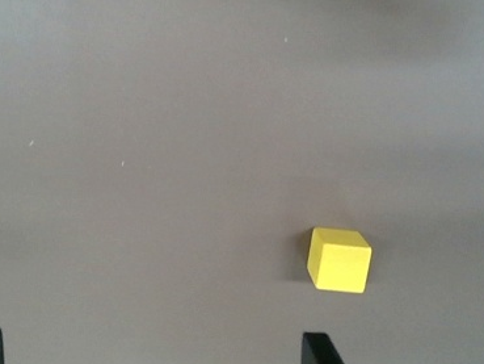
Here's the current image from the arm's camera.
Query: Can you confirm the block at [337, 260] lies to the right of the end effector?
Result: Yes.
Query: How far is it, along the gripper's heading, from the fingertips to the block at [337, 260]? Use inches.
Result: Roughly 13.2 inches.
